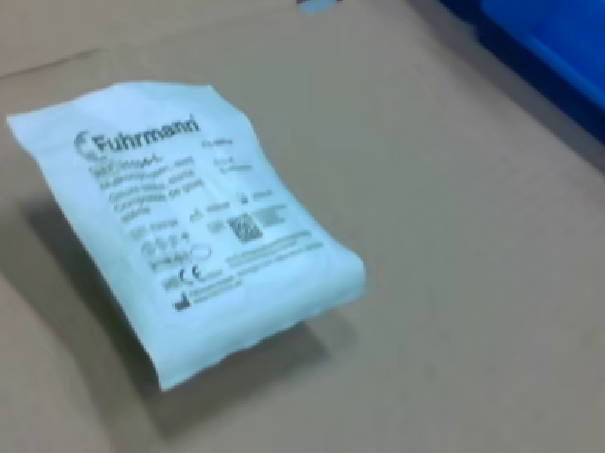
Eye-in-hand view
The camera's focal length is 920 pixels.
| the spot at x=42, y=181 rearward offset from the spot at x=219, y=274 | 3.6 centimetres. |
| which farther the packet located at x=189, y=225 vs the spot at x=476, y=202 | The spot at x=476, y=202. |
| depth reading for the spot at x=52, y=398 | 23.0 centimetres. |
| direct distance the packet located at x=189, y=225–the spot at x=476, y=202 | 14.3 centimetres. |
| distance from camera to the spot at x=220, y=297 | 23.3 centimetres. |
